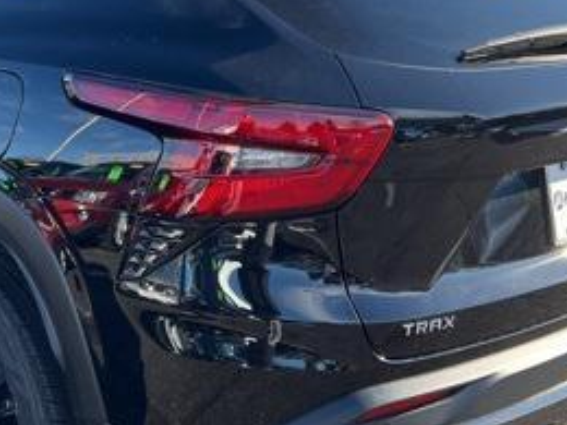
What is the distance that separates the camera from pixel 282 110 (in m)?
2.02

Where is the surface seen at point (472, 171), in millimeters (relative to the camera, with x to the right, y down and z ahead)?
(373, -85, 2215)

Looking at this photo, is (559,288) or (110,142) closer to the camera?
(110,142)

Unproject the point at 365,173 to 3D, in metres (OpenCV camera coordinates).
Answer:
(0.15, -0.08, 2.07)

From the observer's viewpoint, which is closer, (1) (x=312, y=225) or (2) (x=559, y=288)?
(1) (x=312, y=225)

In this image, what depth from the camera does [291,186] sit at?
2.03 meters

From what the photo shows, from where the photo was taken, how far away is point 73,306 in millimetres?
2159

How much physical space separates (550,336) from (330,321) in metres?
0.62

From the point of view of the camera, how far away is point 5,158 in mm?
2273

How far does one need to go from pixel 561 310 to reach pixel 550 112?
1.49ft

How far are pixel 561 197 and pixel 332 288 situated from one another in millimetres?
649

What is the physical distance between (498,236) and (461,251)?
0.39 ft

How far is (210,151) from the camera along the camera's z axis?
2006 mm

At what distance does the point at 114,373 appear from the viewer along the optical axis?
2.14 meters

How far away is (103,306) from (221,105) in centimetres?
47

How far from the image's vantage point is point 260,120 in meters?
2.01

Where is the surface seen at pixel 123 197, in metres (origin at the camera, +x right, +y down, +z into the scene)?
(-0.31, -0.03, 2.06)

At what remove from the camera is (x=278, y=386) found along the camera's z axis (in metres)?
2.08

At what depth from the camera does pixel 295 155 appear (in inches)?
79.7

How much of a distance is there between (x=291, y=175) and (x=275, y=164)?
0.04 meters
